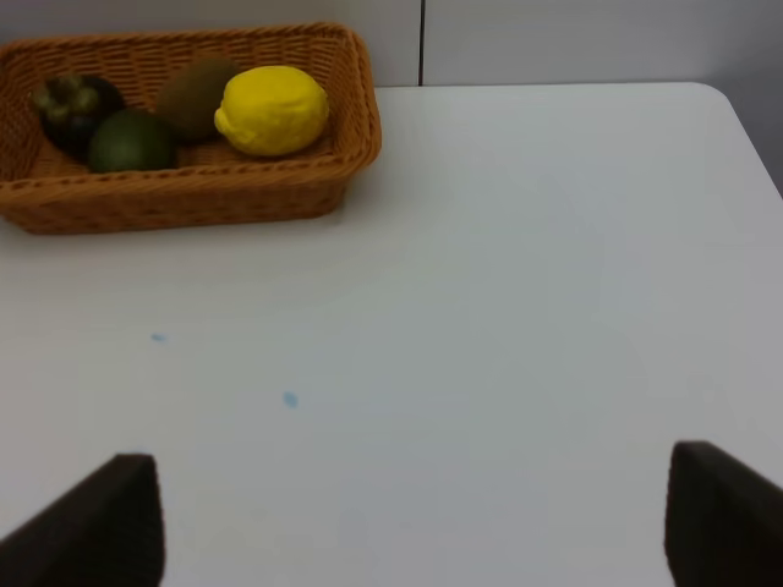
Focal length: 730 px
Query: If I poke the lemon on its right side, will it slide toward the centre of the photo?
Result: no
Query: Is a leftward sweep from the image centre the one that risks meeting the lemon?
Result: yes
